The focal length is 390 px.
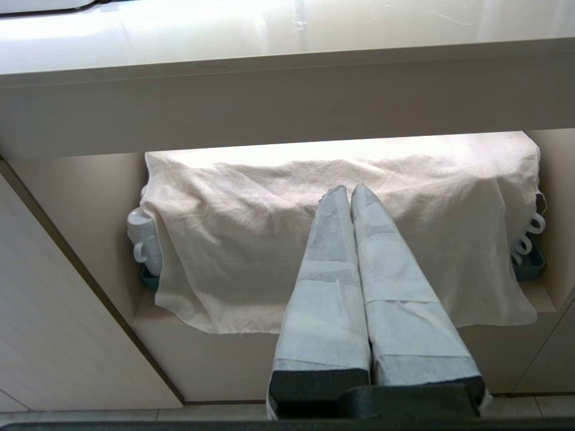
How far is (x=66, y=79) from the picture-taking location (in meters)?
0.418

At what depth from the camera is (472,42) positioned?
36.6 centimetres

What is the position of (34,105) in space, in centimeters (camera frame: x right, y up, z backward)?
(-27.5, 12.0, -44.8)

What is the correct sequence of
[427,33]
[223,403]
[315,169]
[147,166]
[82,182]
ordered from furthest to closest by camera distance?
[223,403]
[147,166]
[315,169]
[82,182]
[427,33]

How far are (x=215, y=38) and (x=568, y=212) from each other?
24.29 inches

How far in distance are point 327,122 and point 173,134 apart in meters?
0.177

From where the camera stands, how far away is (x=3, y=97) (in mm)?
444

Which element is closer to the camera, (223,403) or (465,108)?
(465,108)

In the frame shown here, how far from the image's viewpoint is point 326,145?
0.750m

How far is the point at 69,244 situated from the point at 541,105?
66.1 cm

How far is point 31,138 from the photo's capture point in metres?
0.482

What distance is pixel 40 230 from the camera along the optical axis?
1.881ft

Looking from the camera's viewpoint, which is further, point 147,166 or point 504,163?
point 147,166

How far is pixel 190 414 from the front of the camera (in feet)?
3.329

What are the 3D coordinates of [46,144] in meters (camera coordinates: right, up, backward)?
(-0.286, 0.084, -0.486)

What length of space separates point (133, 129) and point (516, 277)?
0.701m

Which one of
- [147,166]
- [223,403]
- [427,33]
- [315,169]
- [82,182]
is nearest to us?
[427,33]

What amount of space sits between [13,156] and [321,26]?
405 millimetres

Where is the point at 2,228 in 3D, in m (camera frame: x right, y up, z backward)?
(-0.398, -0.018, -0.574)

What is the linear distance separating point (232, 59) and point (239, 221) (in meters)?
0.374

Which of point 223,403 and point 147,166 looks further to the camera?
point 223,403

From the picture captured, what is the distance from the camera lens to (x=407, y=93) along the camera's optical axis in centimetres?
40.6

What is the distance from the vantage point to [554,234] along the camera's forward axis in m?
0.674
